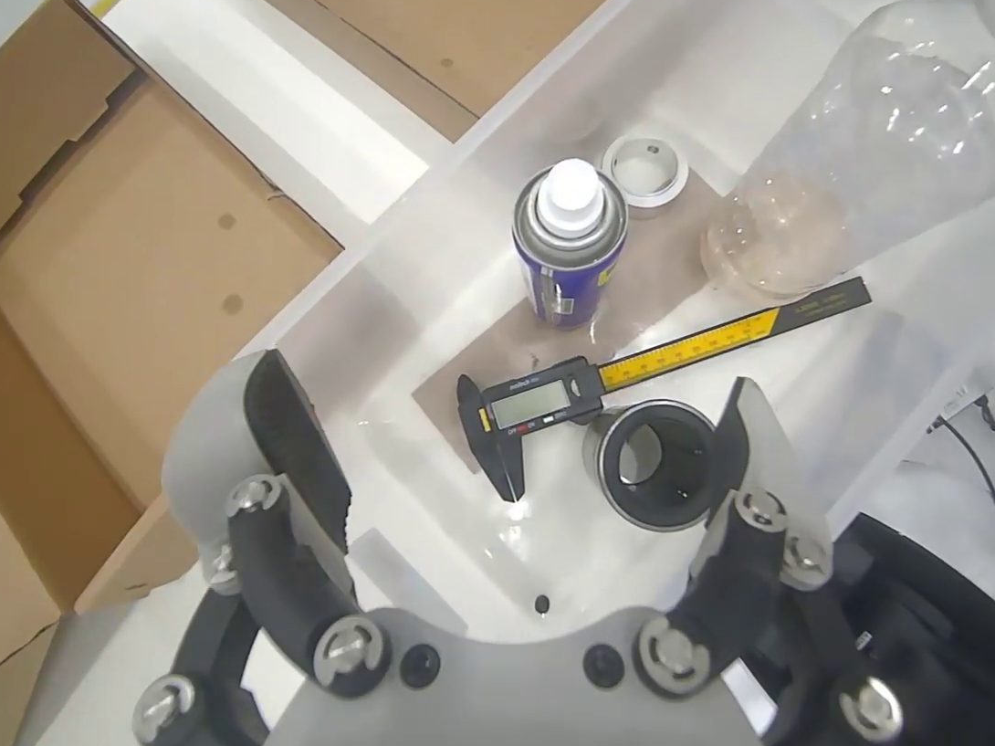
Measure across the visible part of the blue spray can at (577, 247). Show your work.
Actual size: about 4.2 cm
Edges: (513, 219), (615, 264)
Size in the image = sqrt((615 - 513)^2 + (264 - 219)^2) = 111 px
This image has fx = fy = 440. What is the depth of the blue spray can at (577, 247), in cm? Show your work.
Distance = focal length * actual size / size in the image = 440 * 4.2 / 111 = 16.6 cm
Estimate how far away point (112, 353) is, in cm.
27.5
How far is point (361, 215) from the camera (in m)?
0.277
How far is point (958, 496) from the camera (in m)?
0.556
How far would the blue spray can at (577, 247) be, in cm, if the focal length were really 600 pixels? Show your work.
Distance = focal length * actual size / size in the image = 600 * 4.2 / 111 = 22.7 cm
